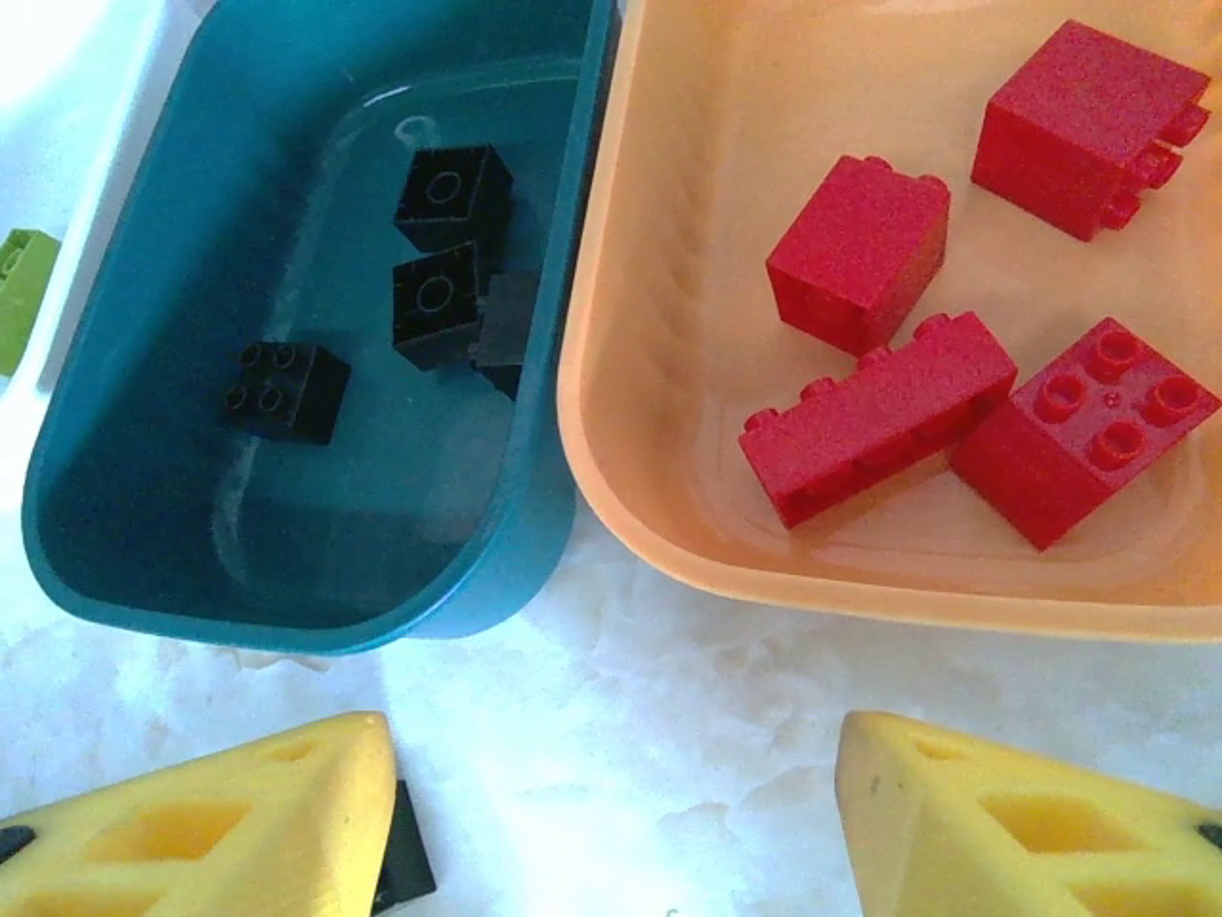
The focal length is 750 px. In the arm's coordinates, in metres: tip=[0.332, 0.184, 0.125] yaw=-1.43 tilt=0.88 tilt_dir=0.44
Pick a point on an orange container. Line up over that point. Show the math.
Orange container: pixel (739, 96)
Spot straight below the gripper: (762, 754)
Error right in the picture ≈ 0.011 m, ignoring height (the point only appears left of the landing spot because of the viewpoint)
Error up in the picture ≈ 0.211 m
Picture right, in the arm's axes = (cos(yaw), sin(yaw)) = (cos(-1.43), sin(-1.43)) = (0.140, -0.990)
Picture up, in the arm's axes = (-sin(yaw), cos(yaw)) = (0.990, 0.140)
Move = error right * picture right + error up * picture up = 0.011 * (0.140, -0.990) + 0.211 * (0.990, 0.140) = (0.210, 0.019) m
Target = tip + move = (0.332, 0.184) + (0.210, 0.019) = (0.542, 0.203) m
Length of the move = sqrt(0.210^2 + 0.019^2) = 0.211 m
Lined up to begin with (within 0.02 m)? 0.211 >= 0.02, so no
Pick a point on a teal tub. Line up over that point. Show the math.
Teal tub: pixel (172, 524)
Spot straight below the gripper: (762, 754)
Error right in the picture ≈ -0.189 m
Error up in the picture ≈ 0.073 m
Picture right, in the arm's axes = (cos(yaw), sin(yaw)) = (cos(-1.43), sin(-1.43)) = (0.140, -0.990)
Picture up, in the arm's axes = (-sin(yaw), cos(yaw)) = (0.990, 0.140)
Move = error right * picture right + error up * picture up = -0.189 * (0.140, -0.990) + 0.073 * (0.990, 0.140) = (0.046, 0.197) m
Target = tip + move = (0.332, 0.184) + (0.046, 0.197) = (0.378, 0.381) m
Length of the move = sqrt(0.046^2 + 0.197^2) = 0.202 m
Lined up to begin with (within 0.02 m)? 0.202 >= 0.02, so no
